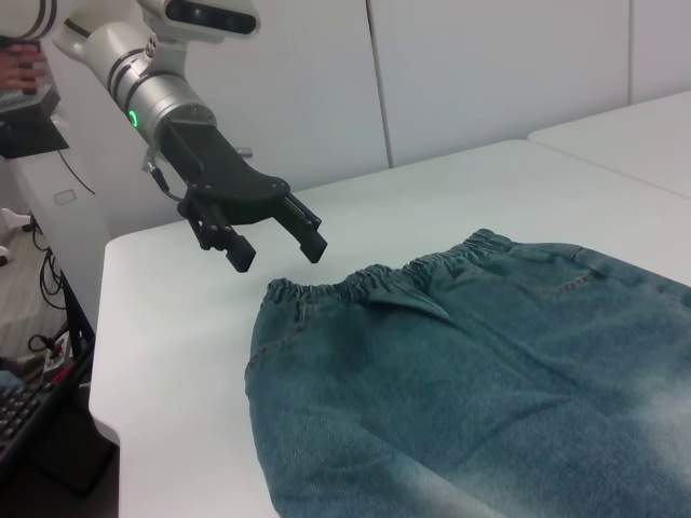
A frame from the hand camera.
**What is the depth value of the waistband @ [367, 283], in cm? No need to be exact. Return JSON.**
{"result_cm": 60}

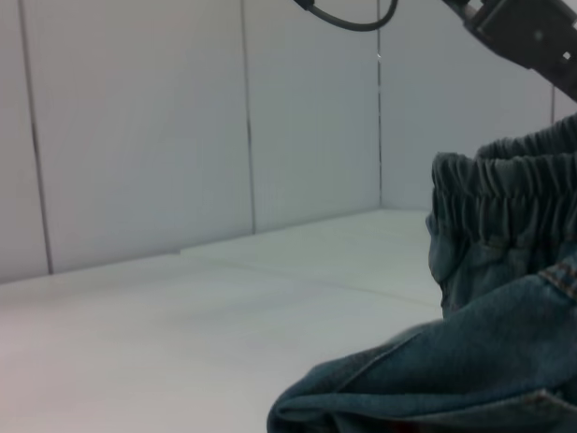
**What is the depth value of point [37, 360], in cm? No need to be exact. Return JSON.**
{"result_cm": 50}

